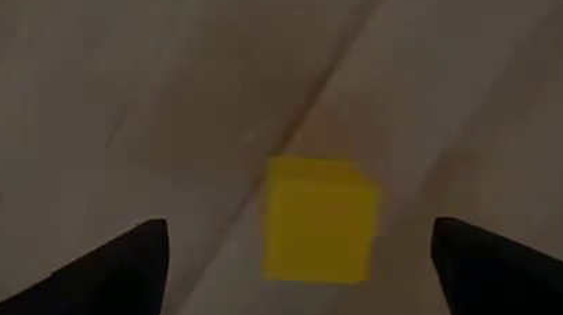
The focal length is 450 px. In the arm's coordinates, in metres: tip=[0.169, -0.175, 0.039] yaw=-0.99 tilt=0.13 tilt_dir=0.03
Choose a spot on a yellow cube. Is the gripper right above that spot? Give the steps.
Yellow cube: pixel (321, 218)
Spot straight below the gripper: (298, 218)
Gap right in the picture ≈ 0.006 m
Gap up in the picture ≈ 0.000 m
Picture right, in the arm's axes = (cos(yaw), sin(yaw)) = (cos(-0.99), sin(-0.99)) = (0.549, -0.836)
Picture up, in the arm's axes = (-sin(yaw), cos(yaw)) = (0.836, 0.549)
Move = gap right * picture right + gap up * picture up = 0.006 * (0.549, -0.836) + 0.000 * (0.836, 0.549) = (0.003, -0.005) m
New position = tip + move = (0.169, -0.175) + (0.003, -0.005) = (0.172, -0.180) m
Length of the move = sqrt(0.003^2 + (-0.005)^2) = 0.006 m
Lined up (within 0.02 m)? 0.006 < 0.02, so yes
